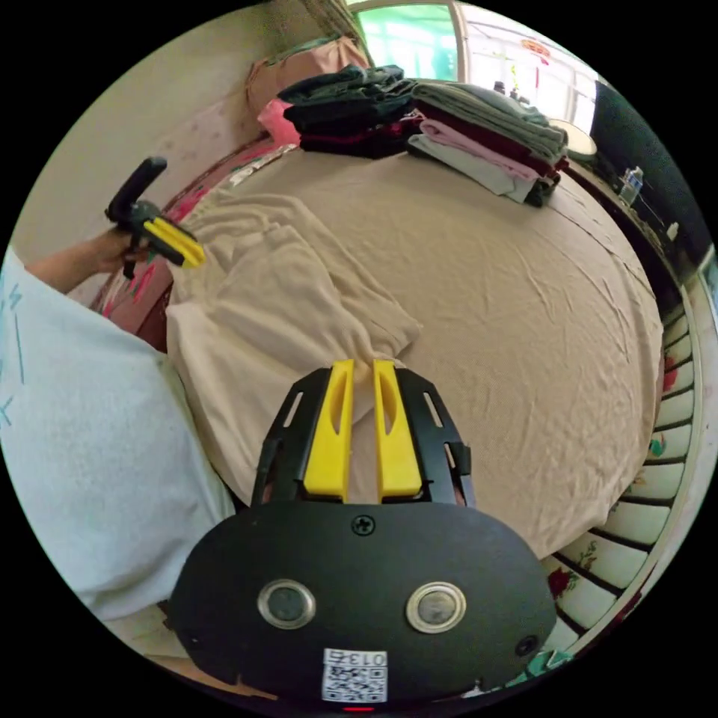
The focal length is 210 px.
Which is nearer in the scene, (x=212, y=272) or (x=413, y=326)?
(x=413, y=326)

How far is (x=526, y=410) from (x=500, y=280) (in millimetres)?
197

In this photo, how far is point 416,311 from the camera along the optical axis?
271mm

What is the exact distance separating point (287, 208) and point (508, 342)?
48.3 centimetres

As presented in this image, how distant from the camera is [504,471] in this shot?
19.9 centimetres

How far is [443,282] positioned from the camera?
0.278 metres

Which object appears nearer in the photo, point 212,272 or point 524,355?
point 524,355

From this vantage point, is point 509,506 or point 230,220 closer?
point 509,506

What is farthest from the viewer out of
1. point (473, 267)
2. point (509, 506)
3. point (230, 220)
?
point (230, 220)

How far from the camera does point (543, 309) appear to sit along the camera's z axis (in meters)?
0.243

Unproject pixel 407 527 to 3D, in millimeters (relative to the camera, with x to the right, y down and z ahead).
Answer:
(12, 42, 43)

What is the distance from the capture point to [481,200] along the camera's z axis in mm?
321

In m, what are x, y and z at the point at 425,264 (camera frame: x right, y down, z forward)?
(0.101, -0.155, 0.291)

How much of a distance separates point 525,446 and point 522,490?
5.8 centimetres

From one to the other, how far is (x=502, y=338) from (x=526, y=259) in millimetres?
182

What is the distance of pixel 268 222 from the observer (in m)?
0.357

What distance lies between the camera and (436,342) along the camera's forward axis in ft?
0.838

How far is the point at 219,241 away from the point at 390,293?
1.390 feet

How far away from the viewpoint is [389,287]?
0.942 feet

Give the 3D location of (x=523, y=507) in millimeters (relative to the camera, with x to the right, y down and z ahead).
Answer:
(209, 182, 179)

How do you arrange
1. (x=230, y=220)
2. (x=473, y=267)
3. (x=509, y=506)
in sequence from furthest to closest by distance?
(x=230, y=220) > (x=473, y=267) > (x=509, y=506)

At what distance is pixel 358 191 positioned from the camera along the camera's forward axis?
14.62 inches

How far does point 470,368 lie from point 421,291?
12.7 centimetres
